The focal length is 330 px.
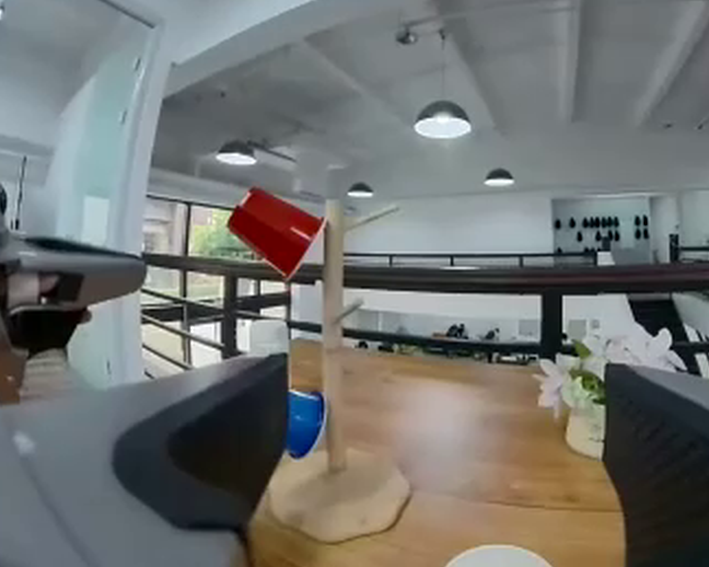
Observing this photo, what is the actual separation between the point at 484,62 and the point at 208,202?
15.649 ft

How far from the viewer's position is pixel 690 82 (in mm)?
2499

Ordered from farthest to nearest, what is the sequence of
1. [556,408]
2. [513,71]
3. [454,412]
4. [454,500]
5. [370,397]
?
[513,71] > [370,397] > [454,412] > [556,408] > [454,500]

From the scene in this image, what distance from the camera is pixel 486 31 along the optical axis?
2.826m

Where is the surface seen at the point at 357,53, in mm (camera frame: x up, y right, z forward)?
(2765, -85, 3444)

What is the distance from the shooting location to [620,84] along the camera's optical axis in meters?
3.279

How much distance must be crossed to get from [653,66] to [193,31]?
17.657ft

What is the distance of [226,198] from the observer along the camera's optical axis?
543.1 centimetres

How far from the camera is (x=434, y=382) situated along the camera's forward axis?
2.274 feet

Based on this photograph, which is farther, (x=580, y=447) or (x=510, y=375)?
(x=510, y=375)

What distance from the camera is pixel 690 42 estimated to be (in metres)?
1.745

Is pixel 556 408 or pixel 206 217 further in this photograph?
pixel 206 217

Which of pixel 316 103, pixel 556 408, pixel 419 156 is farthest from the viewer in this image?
pixel 419 156

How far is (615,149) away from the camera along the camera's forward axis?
14.968 ft

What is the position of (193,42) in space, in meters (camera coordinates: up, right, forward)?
(1.362, -1.063, 1.646)

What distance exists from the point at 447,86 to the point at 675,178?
15.581ft

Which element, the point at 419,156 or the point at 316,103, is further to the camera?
the point at 419,156

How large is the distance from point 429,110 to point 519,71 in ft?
8.142

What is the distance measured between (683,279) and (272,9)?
1950 mm

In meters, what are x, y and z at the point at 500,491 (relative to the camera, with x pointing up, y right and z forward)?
(-0.252, 0.153, 0.346)

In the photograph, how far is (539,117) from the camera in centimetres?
475.9

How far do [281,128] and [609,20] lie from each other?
17.108 feet

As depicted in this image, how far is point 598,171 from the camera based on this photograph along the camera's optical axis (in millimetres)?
4847
